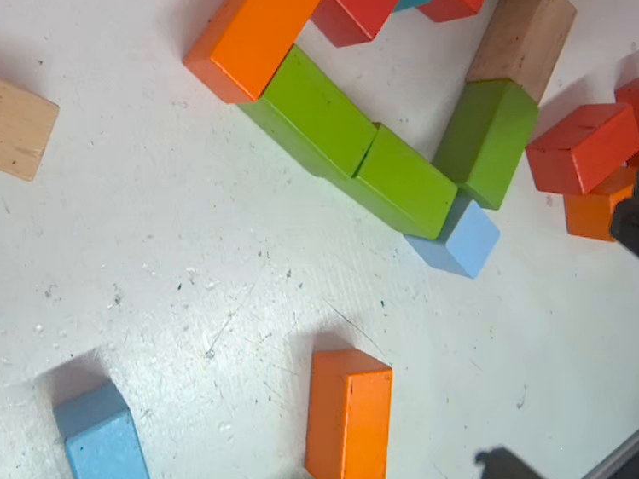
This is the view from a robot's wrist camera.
**Question:** Find which of the spot at (393, 237) and the spot at (589, 217) lies farther from the camera.
**Answer:** The spot at (589, 217) is further away.

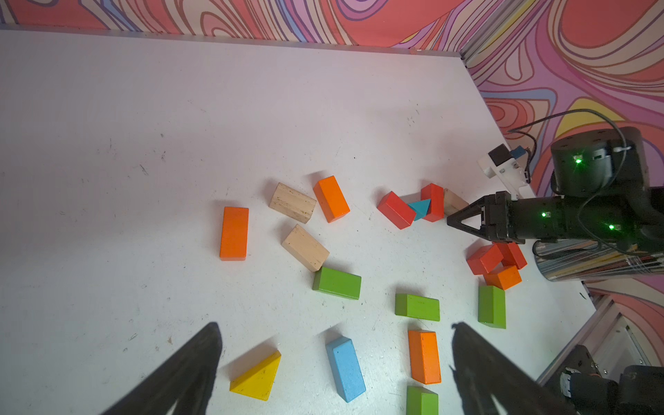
**Question:** Find which of the spot at (436, 172) and the spot at (509, 29) lies farther from the camera.
**Answer:** The spot at (509, 29) is further away.

